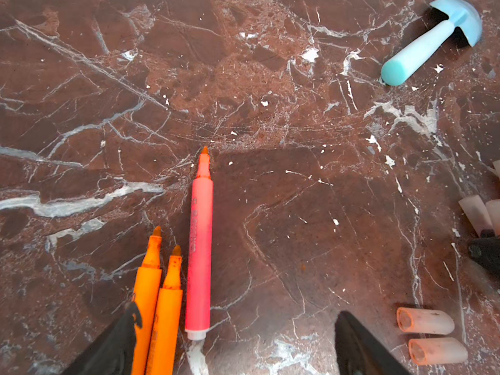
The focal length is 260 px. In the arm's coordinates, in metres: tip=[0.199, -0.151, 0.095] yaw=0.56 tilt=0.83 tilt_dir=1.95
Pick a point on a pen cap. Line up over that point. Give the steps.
Pen cap: at (417, 321)
Going straight down, the gripper lands at: (208, 308)
Gap right in the image ≈ 0.153 m
Gap up in the image ≈ -0.011 m
Image right, in the arm's axes = (cos(yaw), sin(yaw)) = (cos(0.56), sin(0.56)) = (0.847, 0.531)
Image up, in the arm's axes = (-sin(yaw), cos(yaw)) = (-0.531, 0.847)
Move = gap right · image right + gap up · image up = 0.153 · (0.847, 0.531) + (-0.011) · (-0.531, 0.847) = (0.135, 0.072) m
Goal = tip + move = (0.199, -0.151) + (0.135, 0.072) = (0.334, -0.079) m
Distance to move = √(0.135² + 0.072²) = 0.153 m
Lined up to begin with (within 0.02 m)? 0.153 ≥ 0.02, so no
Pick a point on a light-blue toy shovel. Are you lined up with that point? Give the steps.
Light-blue toy shovel: at (464, 18)
Going straight down, the gripper lands at: (208, 308)
Gap right in the image ≈ 0.282 m
Gap up in the image ≈ 0.276 m
Image right, in the arm's axes = (cos(yaw), sin(yaw)) = (cos(0.56), sin(0.56)) = (0.847, 0.531)
Image up, in the arm's axes = (-sin(yaw), cos(yaw)) = (-0.531, 0.847)
Move = gap right · image right + gap up · image up = 0.282 · (0.847, 0.531) + 0.276 · (-0.531, 0.847) = (0.092, 0.384) m
Goal = tip + move = (0.199, -0.151) + (0.092, 0.384) = (0.291, 0.233) m
Distance to move = √(0.092² + 0.384²) = 0.395 m
Lined up (within 0.02 m)? 0.395 ≥ 0.02, so no
